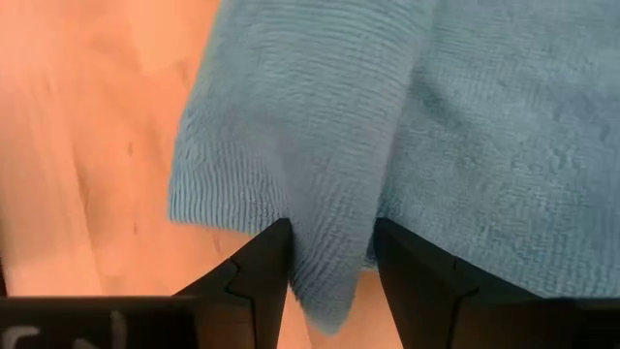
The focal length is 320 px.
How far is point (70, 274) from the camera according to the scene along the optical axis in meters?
0.15

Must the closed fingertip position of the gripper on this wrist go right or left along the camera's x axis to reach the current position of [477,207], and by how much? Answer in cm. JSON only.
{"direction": "right", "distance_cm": 4.8}

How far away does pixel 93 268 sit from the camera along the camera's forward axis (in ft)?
0.48

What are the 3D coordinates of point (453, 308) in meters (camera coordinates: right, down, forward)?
(0.028, 0.026, 0.061)

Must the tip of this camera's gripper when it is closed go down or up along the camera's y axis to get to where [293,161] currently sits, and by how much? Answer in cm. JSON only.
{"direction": "up", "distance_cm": 2.4}

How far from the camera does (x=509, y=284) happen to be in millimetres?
63

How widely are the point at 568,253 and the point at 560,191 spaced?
0.02 m

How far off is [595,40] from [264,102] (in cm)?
11.2

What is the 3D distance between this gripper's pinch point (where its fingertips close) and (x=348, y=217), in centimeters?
0.6

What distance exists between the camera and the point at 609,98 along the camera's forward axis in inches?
3.97

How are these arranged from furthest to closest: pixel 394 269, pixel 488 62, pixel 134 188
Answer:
pixel 134 188 > pixel 488 62 > pixel 394 269

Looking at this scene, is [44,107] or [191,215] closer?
[191,215]

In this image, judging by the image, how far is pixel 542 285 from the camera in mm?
104

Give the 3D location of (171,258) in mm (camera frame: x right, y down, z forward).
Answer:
(-60, 36, 137)

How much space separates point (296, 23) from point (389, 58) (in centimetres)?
3.6

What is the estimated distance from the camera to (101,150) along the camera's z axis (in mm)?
144

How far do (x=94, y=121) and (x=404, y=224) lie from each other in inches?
5.67

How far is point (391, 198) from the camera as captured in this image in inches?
4.52

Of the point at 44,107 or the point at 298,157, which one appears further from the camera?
the point at 44,107

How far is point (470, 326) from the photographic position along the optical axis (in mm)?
56

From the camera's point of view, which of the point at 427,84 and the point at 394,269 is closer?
the point at 394,269

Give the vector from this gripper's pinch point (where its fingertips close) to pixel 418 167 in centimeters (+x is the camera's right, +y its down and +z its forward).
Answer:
(2.9, -2.2, 0.4)

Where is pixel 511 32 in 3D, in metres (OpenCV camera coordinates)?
(0.071, -0.050, 0.108)

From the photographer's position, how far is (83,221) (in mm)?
146

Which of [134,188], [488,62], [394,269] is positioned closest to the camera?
[394,269]

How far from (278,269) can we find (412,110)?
7.4cm
